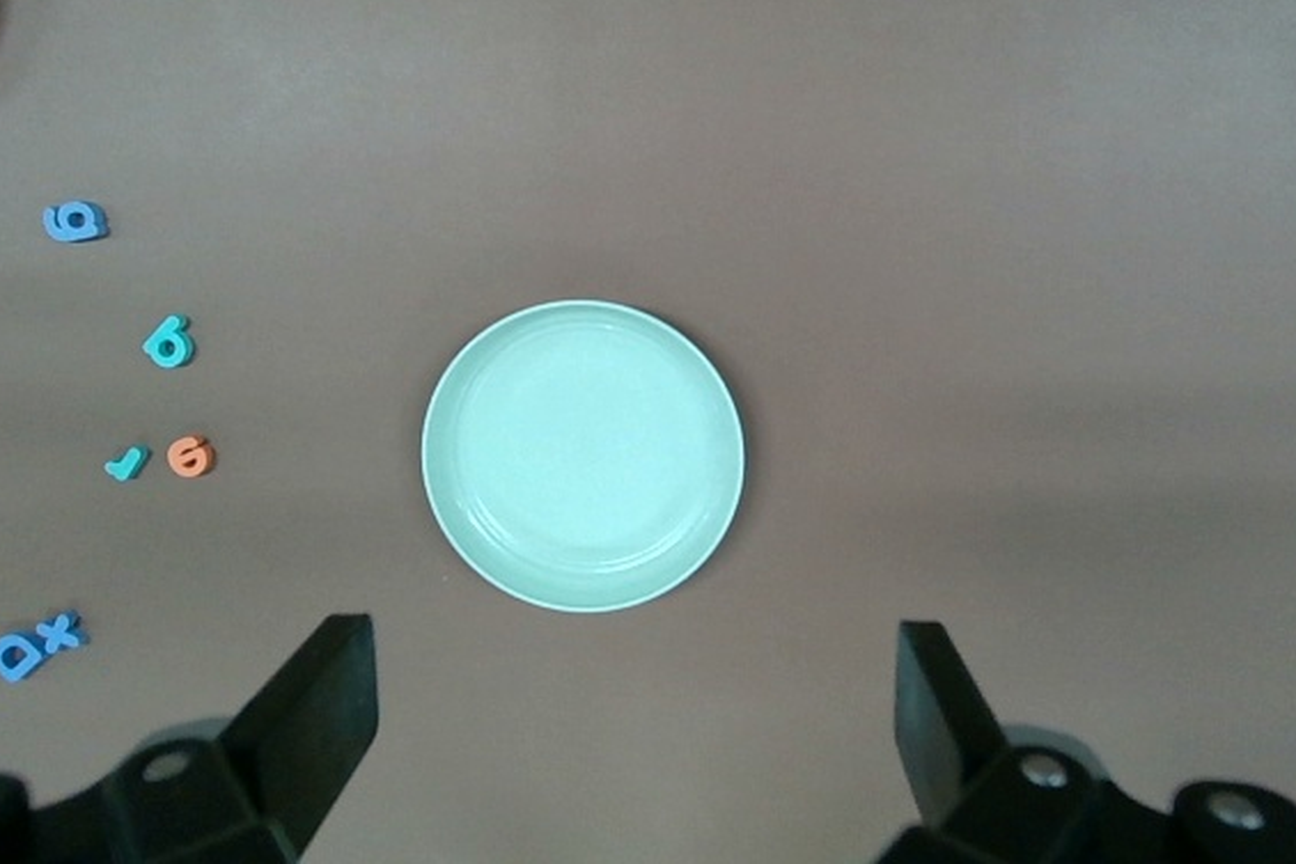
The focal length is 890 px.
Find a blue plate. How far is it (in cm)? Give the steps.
Position in the image: (583, 434)
Edge pixels: (423, 456), (742, 456)
Span in the image = 742 - 423 = 319 px
Actual span: about 19.8 cm
Depth = focal length * actual span / span in the image = 890 * 19.8 / 319 = 55.2 cm
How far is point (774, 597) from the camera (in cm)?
58.0
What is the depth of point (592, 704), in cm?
59.5
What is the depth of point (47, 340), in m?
0.57
